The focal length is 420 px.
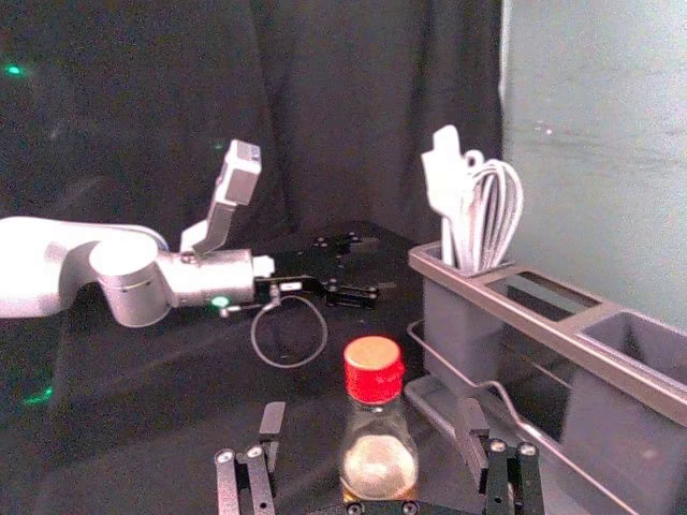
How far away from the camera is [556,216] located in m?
0.866

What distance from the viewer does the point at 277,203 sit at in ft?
2.877

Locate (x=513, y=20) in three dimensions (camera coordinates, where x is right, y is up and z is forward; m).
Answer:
(0.341, 0.475, 0.836)

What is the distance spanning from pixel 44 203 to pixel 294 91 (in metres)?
0.495

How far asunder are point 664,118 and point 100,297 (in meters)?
0.942

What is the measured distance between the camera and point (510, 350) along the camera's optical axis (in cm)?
49.5

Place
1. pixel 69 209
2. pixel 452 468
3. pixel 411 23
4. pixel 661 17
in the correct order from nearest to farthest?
pixel 452 468, pixel 661 17, pixel 69 209, pixel 411 23

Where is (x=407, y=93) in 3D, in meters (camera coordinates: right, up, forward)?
(0.134, 0.342, 0.875)

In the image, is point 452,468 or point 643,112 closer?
point 452,468

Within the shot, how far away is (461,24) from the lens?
835mm

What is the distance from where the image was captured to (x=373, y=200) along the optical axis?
0.958 metres

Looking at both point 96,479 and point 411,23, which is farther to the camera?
point 411,23

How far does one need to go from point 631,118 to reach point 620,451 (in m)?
0.659

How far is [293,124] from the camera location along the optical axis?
32.94 inches

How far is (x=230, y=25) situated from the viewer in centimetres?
72.9

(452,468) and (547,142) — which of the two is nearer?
(452,468)

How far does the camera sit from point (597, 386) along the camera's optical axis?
23.9 centimetres

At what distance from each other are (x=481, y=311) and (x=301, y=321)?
28.6 centimetres

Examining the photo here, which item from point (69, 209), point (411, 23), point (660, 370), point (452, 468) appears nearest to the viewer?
point (660, 370)

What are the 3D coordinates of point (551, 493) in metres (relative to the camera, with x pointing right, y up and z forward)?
(0.156, -0.176, 0.314)

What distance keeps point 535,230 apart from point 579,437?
734mm

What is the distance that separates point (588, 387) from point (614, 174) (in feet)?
2.116

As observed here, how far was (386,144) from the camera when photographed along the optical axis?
0.910m
